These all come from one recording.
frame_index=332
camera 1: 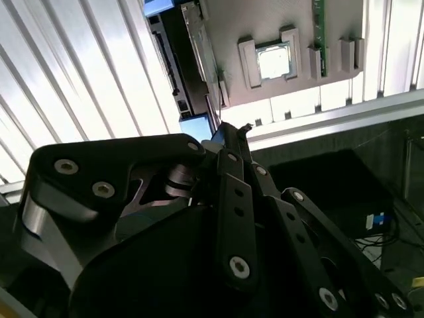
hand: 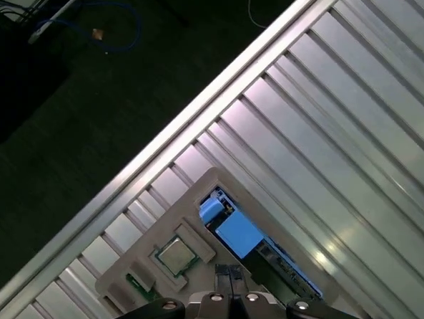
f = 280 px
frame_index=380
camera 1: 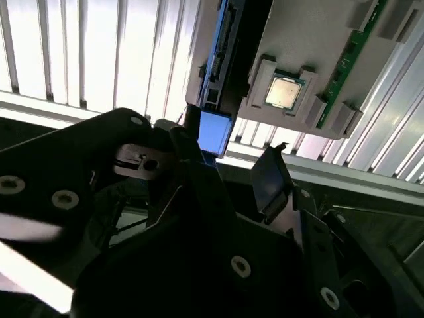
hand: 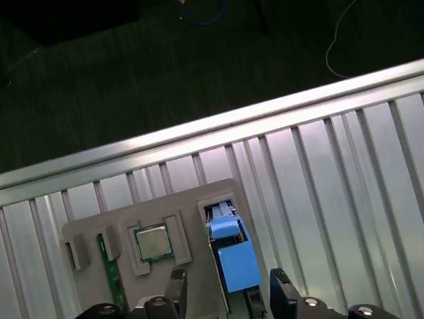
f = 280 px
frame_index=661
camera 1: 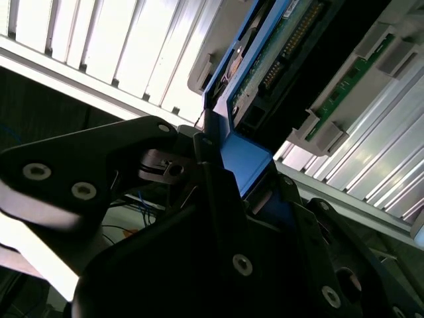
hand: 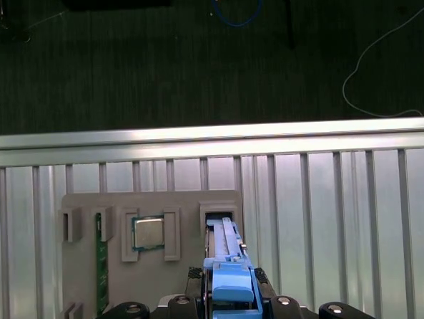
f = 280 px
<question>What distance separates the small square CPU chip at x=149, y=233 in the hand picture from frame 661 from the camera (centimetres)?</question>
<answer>That's 31.2 centimetres.</answer>
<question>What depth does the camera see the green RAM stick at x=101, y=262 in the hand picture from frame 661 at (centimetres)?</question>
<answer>Approximately 30.8 centimetres.</answer>
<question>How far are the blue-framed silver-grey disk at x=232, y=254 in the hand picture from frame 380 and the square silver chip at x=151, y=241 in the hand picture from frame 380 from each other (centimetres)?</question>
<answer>About 16.1 centimetres apart.</answer>
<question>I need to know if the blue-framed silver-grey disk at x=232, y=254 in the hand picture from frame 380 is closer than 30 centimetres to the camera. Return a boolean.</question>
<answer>True</answer>
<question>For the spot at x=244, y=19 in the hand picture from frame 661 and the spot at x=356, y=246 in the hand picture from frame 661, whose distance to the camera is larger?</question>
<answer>It's the spot at x=244, y=19 in the hand picture from frame 661.</answer>
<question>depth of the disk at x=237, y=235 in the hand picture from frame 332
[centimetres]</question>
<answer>18.7 centimetres or so.</answer>
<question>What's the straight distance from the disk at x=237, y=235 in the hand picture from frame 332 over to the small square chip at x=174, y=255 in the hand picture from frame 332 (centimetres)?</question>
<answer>About 16.1 centimetres, straight-line.</answer>
